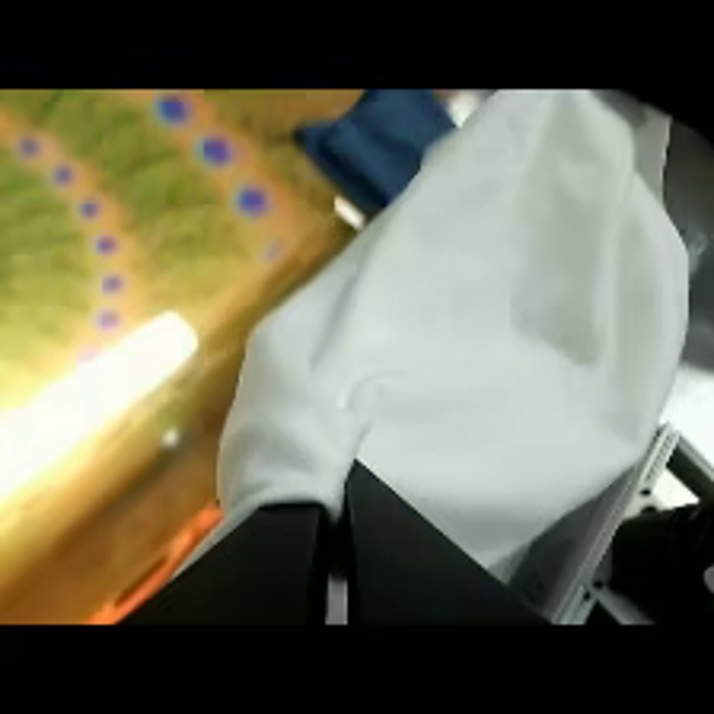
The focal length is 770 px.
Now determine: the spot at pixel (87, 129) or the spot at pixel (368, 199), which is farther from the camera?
the spot at pixel (368, 199)
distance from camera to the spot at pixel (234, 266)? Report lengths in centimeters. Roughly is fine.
~71 centimeters
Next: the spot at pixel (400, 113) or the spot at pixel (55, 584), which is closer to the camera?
the spot at pixel (55, 584)
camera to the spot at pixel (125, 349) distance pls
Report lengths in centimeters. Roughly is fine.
~63 centimeters
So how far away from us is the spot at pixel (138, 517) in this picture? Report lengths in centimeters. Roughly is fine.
~59 centimeters
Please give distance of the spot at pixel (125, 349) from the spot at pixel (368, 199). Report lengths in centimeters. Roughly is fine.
~33 centimeters
